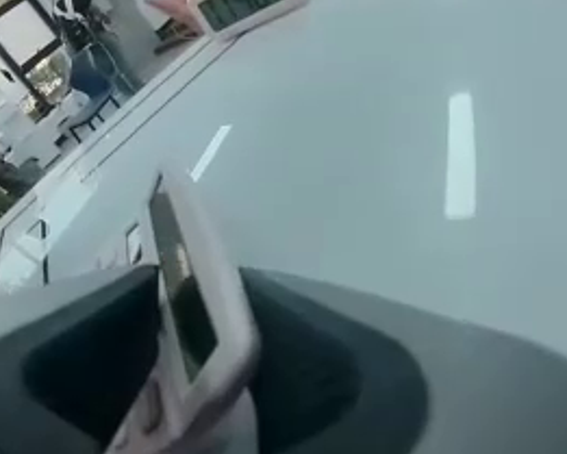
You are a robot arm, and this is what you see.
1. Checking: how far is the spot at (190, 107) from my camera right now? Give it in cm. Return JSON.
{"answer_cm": 29.1}
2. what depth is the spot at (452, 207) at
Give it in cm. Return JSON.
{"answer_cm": 12.2}
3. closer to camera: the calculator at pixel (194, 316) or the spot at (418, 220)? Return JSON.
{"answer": "calculator at pixel (194, 316)"}
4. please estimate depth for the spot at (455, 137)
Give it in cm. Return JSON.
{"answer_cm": 13.7}
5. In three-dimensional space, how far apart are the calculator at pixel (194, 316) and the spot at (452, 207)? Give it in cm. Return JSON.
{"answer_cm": 9.7}
